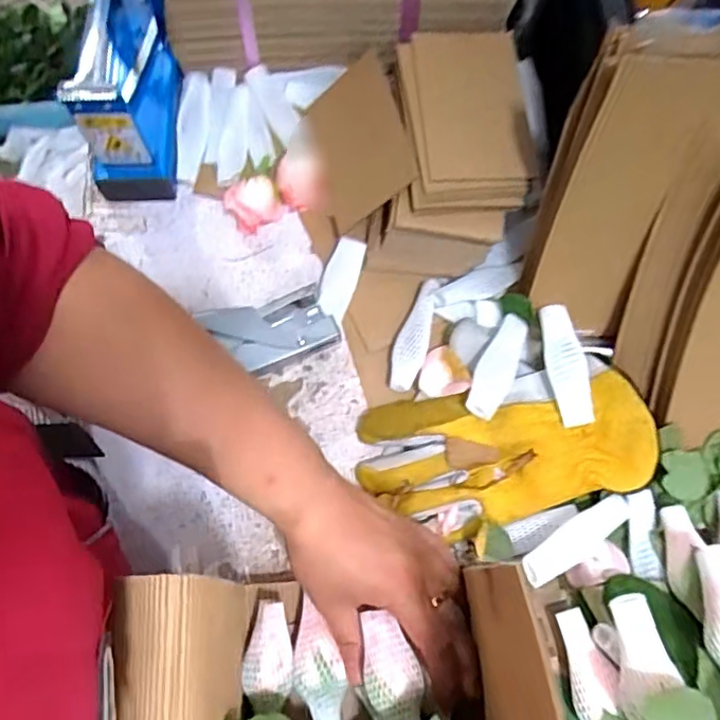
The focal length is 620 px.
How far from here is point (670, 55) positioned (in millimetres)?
320

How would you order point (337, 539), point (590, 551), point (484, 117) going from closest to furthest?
point (337, 539) → point (590, 551) → point (484, 117)

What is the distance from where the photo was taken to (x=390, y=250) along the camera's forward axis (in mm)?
502

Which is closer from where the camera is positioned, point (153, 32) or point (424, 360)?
point (424, 360)

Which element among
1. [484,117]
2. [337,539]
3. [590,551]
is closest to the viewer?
[337,539]

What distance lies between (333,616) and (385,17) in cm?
45.9

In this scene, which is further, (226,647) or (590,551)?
(590,551)

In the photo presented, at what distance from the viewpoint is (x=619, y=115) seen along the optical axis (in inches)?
13.73

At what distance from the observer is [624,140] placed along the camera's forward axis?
0.365 meters

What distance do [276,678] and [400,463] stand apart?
0.163 m

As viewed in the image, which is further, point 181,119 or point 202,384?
point 181,119

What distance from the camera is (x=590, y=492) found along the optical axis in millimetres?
442

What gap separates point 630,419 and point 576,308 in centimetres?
9.3

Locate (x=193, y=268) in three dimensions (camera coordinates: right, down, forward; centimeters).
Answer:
(-14.0, -7.7, 52.2)

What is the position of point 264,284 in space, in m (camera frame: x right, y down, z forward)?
(-0.079, -0.063, 0.516)

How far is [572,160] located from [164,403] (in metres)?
0.280

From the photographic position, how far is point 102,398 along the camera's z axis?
0.297m

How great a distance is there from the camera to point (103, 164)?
50.2cm

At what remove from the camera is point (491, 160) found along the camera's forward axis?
0.486m

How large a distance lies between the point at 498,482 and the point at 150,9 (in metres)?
0.503

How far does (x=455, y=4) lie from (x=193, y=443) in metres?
0.412

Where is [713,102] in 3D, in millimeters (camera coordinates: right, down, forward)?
(193, -141, 341)

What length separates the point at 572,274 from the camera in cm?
45.6
